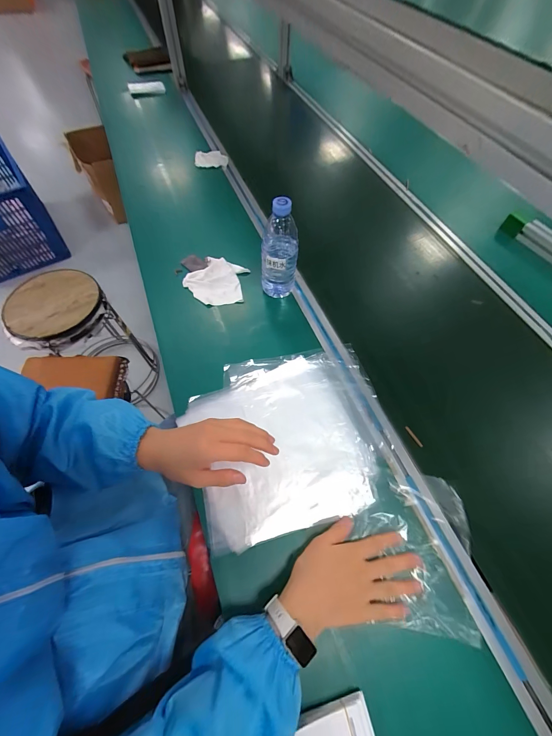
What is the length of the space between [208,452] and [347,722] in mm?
321

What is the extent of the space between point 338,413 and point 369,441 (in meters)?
0.066

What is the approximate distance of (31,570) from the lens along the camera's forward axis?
0.793ft

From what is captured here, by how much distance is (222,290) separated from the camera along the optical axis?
0.630 metres

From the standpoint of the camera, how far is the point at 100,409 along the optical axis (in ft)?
1.239

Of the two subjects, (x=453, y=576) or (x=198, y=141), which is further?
(x=198, y=141)

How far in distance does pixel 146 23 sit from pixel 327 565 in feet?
7.916

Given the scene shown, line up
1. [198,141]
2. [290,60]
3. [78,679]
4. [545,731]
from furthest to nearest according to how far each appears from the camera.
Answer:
1. [290,60]
2. [198,141]
3. [545,731]
4. [78,679]

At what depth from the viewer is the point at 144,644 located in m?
0.361

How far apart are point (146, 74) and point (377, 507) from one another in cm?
166.5

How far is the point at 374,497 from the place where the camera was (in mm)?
440

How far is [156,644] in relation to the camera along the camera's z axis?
375mm

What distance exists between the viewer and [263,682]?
0.907 ft

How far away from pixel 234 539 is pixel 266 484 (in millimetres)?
84

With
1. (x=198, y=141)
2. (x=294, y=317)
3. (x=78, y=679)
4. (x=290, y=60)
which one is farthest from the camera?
(x=290, y=60)

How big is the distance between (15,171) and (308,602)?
7.970ft

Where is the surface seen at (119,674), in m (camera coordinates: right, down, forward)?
(-0.179, 0.354, 0.334)

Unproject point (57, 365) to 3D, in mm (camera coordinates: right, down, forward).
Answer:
(-627, -6, 836)

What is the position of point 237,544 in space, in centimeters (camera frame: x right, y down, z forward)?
(-5.3, 24.5, 40.3)

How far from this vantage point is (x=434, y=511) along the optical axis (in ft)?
1.419

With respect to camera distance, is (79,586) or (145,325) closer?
(79,586)

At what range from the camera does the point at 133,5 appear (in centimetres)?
155.2

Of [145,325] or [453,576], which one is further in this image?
[145,325]
